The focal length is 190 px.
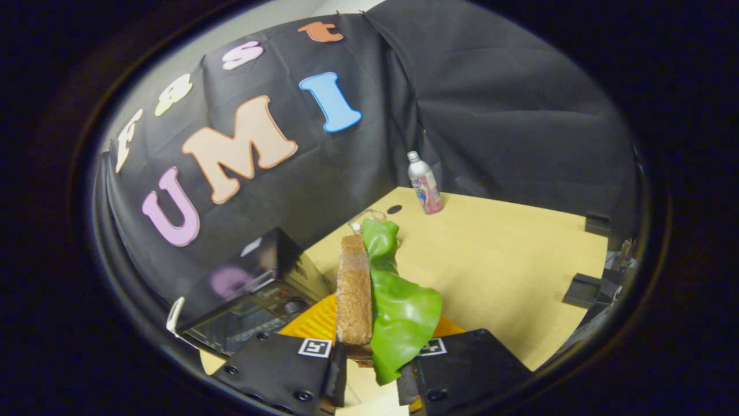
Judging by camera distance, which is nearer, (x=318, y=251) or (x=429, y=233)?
(x=429, y=233)

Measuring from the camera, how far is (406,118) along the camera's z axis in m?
0.77

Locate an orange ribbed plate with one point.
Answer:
(314, 323)

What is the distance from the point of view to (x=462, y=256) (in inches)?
13.39

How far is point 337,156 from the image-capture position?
0.66 m

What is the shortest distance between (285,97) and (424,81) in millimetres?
606

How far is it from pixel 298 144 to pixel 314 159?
8.6 centimetres

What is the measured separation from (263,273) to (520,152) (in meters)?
0.89

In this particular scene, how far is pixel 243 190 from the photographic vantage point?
52.3cm

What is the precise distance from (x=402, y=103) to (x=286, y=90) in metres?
0.51

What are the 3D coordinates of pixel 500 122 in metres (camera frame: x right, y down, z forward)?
(0.504, -0.421, 0.531)

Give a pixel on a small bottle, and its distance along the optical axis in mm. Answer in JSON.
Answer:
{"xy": [424, 184], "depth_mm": 464}

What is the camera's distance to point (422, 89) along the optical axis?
2.217 ft

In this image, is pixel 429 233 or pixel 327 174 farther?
pixel 327 174

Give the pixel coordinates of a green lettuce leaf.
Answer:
[400, 312]

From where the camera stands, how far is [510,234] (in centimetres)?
32.6

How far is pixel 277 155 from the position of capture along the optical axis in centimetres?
55.3

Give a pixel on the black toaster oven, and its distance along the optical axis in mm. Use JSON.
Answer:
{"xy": [254, 288], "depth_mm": 168}

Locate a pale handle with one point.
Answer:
(175,316)

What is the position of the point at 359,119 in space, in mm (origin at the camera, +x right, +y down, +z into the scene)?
(-56, -439, 660)

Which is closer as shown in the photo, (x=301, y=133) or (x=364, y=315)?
(x=364, y=315)

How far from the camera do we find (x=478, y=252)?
13.03 inches
